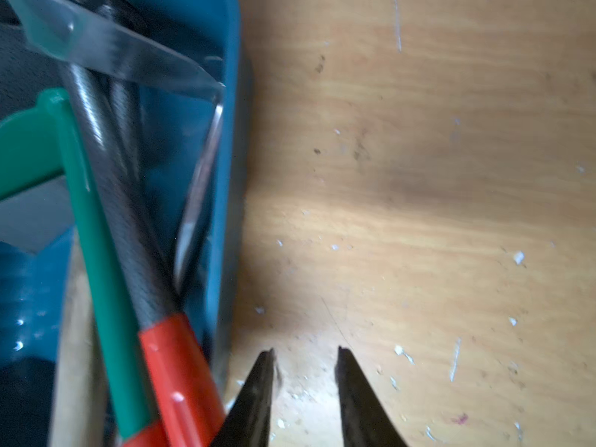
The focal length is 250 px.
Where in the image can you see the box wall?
(231, 155)

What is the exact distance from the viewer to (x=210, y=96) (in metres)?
0.211

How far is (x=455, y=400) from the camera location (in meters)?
0.194

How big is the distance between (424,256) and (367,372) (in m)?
0.098

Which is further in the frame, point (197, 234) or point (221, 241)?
point (197, 234)

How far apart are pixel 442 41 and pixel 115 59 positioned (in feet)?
0.776

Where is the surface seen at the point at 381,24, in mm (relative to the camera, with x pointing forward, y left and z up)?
(207, -70, 154)

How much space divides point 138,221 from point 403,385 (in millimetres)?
219

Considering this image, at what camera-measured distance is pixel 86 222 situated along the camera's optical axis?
0.460ft

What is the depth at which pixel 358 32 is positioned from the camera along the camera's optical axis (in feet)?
0.687

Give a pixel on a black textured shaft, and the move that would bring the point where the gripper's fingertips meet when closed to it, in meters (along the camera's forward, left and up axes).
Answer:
[119,200], offset (0.040, 0.098, 0.062)

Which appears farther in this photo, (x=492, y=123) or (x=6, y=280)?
(x=6, y=280)

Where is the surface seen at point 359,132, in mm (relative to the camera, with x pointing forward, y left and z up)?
(208, -51, 71)

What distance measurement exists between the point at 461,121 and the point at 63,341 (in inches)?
12.02

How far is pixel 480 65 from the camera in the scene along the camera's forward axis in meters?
0.195

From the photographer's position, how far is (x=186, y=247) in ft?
0.609

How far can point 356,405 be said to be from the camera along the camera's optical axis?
68mm

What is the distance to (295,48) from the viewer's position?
0.712 ft

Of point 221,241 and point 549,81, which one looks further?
point 549,81
